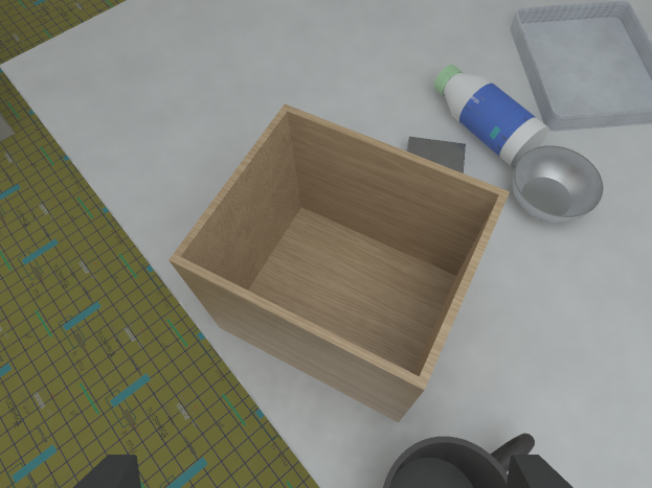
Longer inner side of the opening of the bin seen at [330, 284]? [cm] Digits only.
16.1

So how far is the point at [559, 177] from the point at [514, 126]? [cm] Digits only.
7.2

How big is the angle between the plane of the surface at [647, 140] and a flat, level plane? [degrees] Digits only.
0

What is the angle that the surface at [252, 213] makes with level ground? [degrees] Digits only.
90

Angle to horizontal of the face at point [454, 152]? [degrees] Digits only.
0

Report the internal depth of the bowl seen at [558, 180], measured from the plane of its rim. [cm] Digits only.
2.9

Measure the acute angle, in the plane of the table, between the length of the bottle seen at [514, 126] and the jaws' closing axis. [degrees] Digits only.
53

